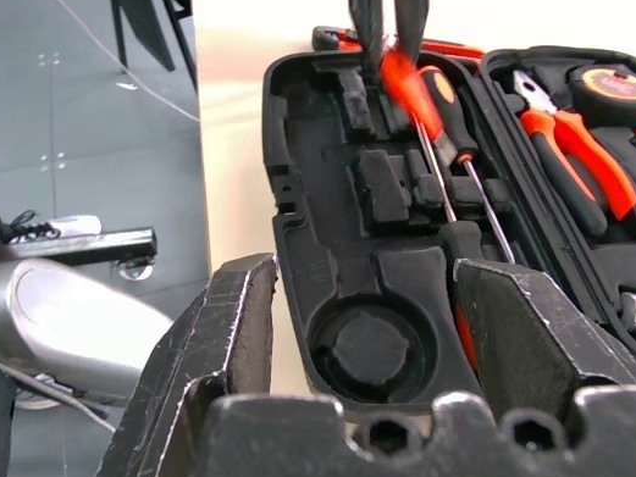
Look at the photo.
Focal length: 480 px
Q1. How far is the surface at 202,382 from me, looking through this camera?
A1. It's about 63 millimetres away.

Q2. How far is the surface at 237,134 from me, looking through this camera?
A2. It's about 320 millimetres away.

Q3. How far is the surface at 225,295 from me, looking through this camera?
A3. It's about 74 millimetres away.

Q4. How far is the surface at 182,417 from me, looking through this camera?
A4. It's about 64 millimetres away.

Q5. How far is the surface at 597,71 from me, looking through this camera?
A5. It's about 340 millimetres away.

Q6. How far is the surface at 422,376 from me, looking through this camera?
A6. It's about 207 millimetres away.

